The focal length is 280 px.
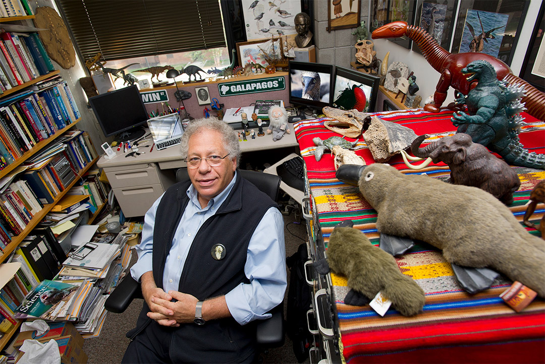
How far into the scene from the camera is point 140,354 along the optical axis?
125cm

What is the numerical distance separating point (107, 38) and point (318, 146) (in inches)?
130

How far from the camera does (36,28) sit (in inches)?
83.9

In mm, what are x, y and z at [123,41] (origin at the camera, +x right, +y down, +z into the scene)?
(-1759, -1663, 3301)

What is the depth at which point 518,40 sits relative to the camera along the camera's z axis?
1.16 metres

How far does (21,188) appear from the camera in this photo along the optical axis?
77.4 inches

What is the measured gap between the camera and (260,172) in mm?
1549

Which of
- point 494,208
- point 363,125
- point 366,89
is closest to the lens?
point 494,208

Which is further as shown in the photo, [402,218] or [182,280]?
[182,280]

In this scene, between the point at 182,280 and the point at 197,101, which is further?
the point at 197,101

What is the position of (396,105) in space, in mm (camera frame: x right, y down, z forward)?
(898, -552, 2014)

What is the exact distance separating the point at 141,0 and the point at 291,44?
1744 mm

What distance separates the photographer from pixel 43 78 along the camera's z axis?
2.21m

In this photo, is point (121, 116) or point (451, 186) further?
point (121, 116)

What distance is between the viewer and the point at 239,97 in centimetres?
298

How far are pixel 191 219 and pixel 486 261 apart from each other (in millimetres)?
1122

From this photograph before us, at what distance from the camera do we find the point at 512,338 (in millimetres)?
548

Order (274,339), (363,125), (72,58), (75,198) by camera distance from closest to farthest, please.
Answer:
(274,339) → (363,125) → (75,198) → (72,58)

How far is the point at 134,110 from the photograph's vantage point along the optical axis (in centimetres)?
282

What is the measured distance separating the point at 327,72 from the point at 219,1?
169 centimetres

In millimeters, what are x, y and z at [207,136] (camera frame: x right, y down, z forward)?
(-309, -217, 1327)

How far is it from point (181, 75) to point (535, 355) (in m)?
3.66

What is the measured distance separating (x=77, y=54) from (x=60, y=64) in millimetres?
538
